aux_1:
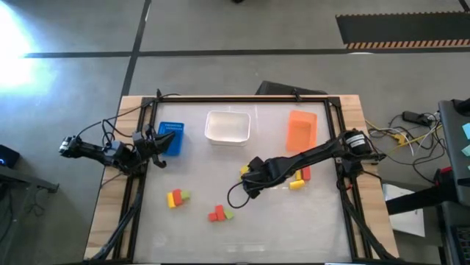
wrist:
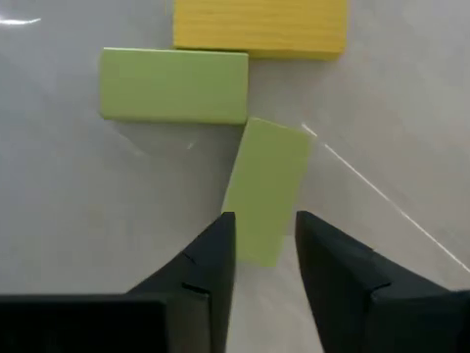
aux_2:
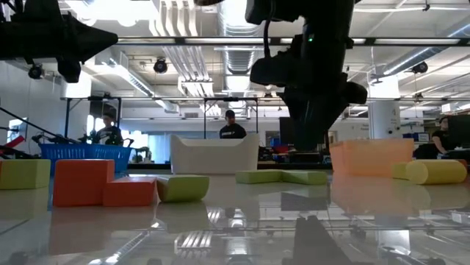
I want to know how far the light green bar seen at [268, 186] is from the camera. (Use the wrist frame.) 13.1 cm.
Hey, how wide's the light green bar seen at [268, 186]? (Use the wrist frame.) 2.8 cm.
